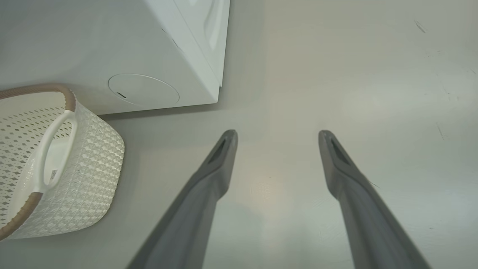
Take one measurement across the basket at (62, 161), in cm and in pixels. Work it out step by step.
True span ≈ 22.5 cm
Opposite edges: (62, 85), (62, 233)
Apparent span = 233 - 85 = 148 px
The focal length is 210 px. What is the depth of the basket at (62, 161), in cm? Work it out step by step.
Distance = focal length * true span / apparent span = 210 * 22.5 / 148 = 31.9 cm
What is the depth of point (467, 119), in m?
0.352
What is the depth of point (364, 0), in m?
0.536
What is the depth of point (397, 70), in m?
0.421
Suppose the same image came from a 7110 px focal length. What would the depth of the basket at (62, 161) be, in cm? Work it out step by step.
Distance = focal length * true span / apparent span = 7110 * 22.5 / 148 = 1080.9 cm
